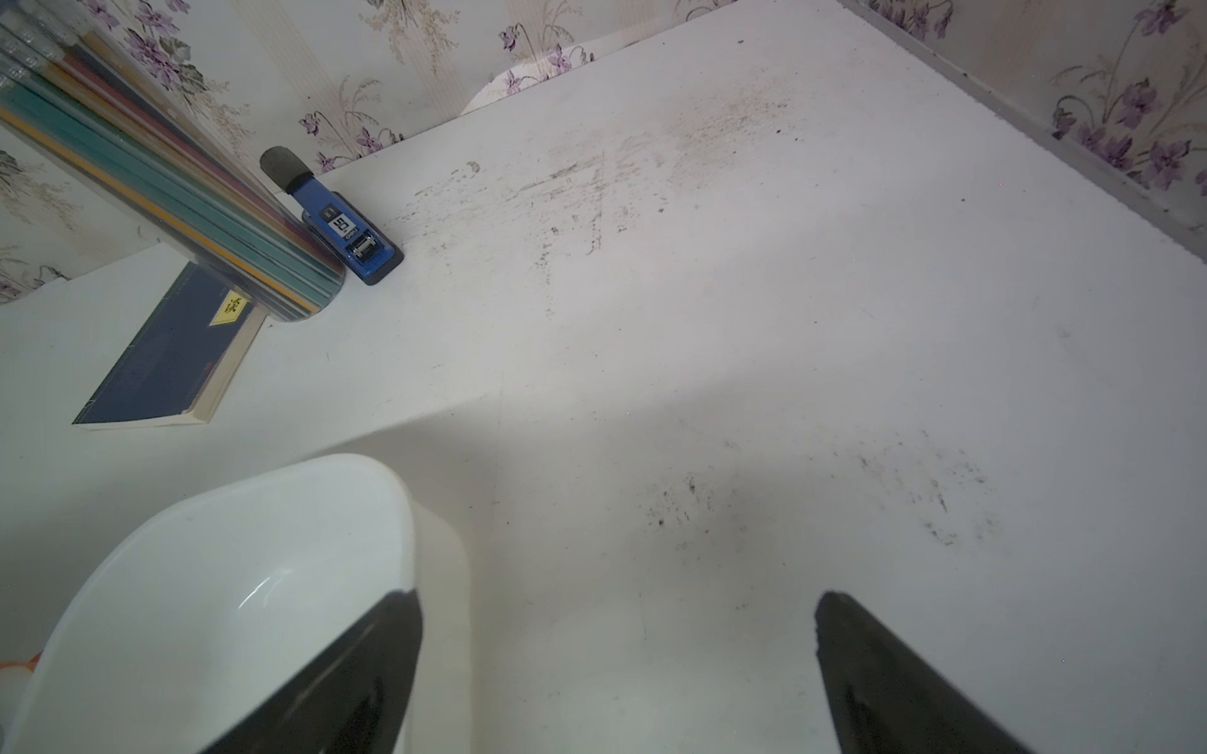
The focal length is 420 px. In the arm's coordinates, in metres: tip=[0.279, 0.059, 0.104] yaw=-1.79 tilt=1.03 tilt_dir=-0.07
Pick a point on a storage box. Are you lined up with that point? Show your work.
Storage box: at (197, 587)
Spot straight below the gripper: (665, 633)
Gap right in the picture ≈ -0.216 m
Gap up in the picture ≈ 0.016 m
Picture right, in the arm's axes = (cos(yaw), sin(yaw)) = (cos(-1.79), sin(-1.79)) = (-0.217, -0.976)
Picture up, in the arm's axes = (-sin(yaw), cos(yaw)) = (0.976, -0.217)
Move = gap right × picture right + gap up × picture up = -0.216 × (-0.217, -0.976) + 0.016 × (0.976, -0.217) = (0.062, 0.207) m
Target = tip + move = (0.279, 0.059) + (0.062, 0.207) = (0.341, 0.266) m
Distance to move = √(0.062² + 0.207²) = 0.216 m
Lined up (within 0.02 m)? 0.216 ≥ 0.02, so no
